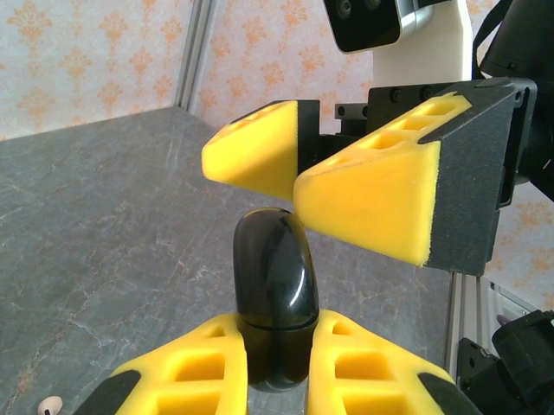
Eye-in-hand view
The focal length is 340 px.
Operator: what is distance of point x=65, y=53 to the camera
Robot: Approx. 0.550m
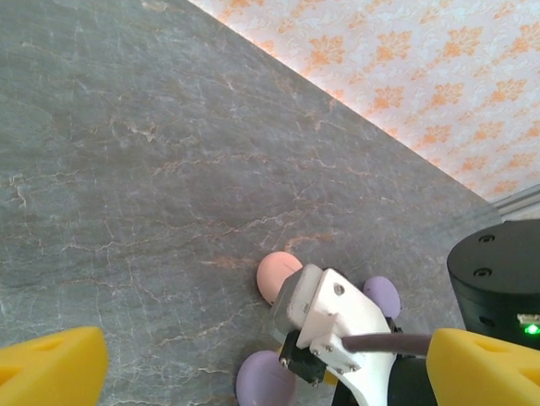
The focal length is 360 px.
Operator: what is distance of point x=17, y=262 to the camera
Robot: Approx. 0.207m
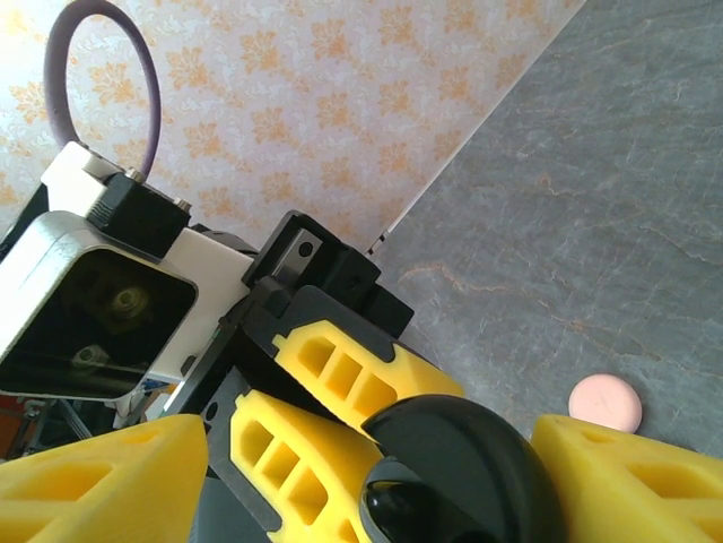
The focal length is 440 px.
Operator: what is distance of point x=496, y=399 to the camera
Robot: Approx. 0.407m
